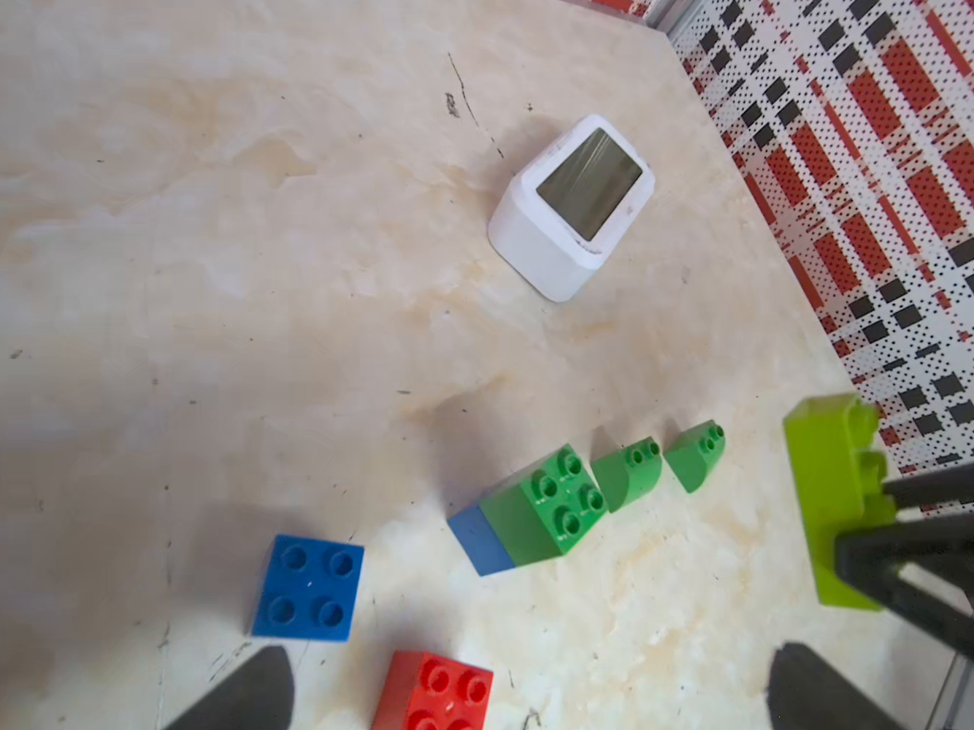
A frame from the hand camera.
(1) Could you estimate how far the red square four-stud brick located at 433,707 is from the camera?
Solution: 0.182 metres.
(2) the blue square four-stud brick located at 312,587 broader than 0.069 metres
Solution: Nope.
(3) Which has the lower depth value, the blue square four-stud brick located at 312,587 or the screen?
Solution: The blue square four-stud brick.
